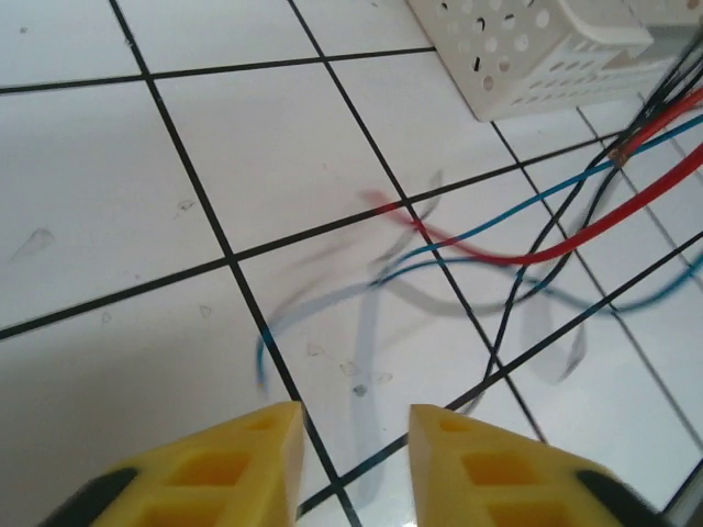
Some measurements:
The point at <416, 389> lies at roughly 0.193 m from the camera.
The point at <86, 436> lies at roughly 0.142 m from the camera.
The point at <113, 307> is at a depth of 0.160 m.
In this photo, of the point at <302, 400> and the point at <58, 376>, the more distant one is the point at <302, 400>.
